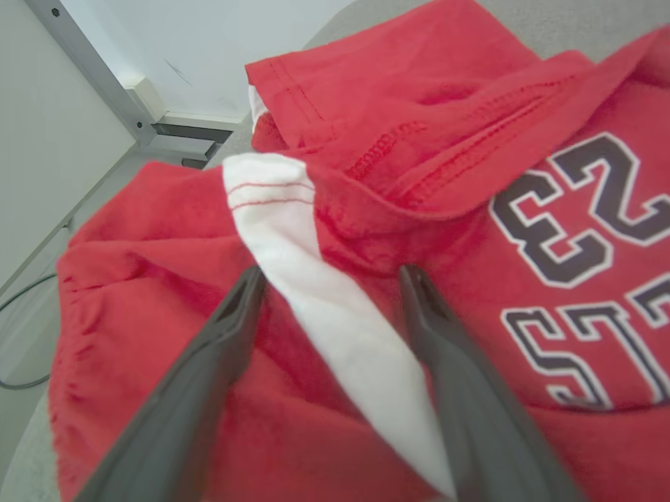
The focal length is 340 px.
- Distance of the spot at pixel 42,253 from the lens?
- 0.646 m from the camera.
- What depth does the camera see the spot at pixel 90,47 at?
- About 0.570 m.
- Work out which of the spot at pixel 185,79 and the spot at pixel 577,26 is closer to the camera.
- Going with the spot at pixel 577,26.
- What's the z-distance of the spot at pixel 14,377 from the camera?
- The camera is 0.566 m from the spot at pixel 14,377.
